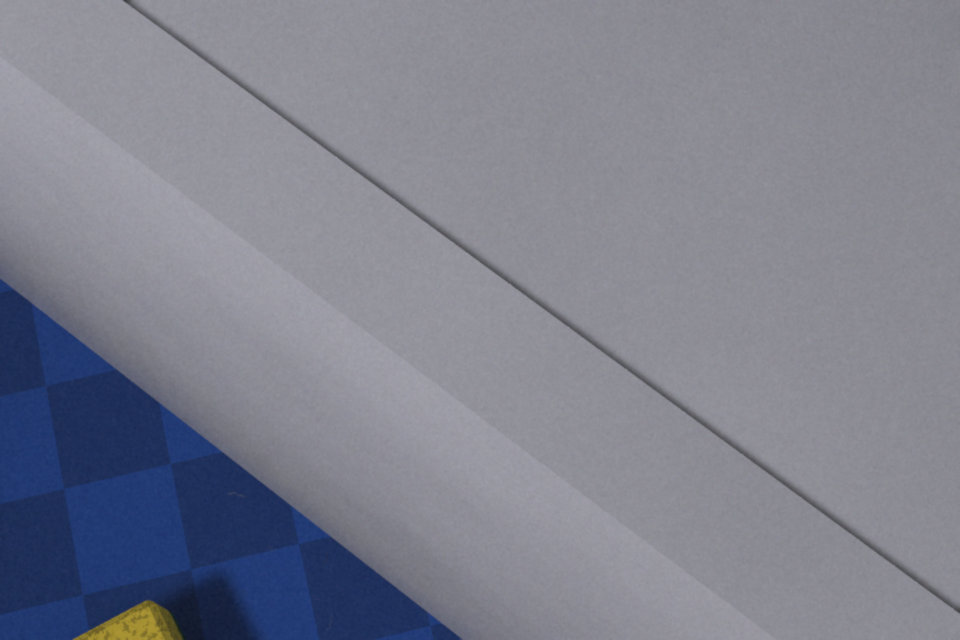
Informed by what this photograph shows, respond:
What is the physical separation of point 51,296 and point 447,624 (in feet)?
0.486

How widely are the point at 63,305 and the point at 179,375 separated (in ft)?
0.245

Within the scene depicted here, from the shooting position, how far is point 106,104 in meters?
0.211

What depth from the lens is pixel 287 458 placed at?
1.357 feet

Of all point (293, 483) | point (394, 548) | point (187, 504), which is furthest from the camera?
point (187, 504)

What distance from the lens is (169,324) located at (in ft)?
1.115

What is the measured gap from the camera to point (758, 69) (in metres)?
0.212

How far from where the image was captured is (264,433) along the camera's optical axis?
399 millimetres

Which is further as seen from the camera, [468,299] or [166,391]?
[166,391]

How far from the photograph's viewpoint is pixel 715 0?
214mm

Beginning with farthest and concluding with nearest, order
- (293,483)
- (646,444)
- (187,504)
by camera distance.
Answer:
(187,504), (293,483), (646,444)

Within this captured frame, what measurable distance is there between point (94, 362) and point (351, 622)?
0.376ft

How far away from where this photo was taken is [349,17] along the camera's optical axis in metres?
0.214

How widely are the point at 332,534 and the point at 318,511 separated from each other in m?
0.042

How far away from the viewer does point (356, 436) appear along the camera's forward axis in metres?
0.291

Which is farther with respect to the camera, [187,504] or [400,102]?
[187,504]

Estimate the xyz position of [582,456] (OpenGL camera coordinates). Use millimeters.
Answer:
(11, -15, -199)

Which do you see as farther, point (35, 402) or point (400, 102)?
point (35, 402)

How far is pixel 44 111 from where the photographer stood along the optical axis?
8.88 inches

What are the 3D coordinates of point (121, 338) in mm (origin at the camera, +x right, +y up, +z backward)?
(-89, -5, -444)

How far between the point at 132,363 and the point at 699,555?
1.041 ft

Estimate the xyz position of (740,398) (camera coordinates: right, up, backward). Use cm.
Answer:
(2.9, -0.9, -20.1)
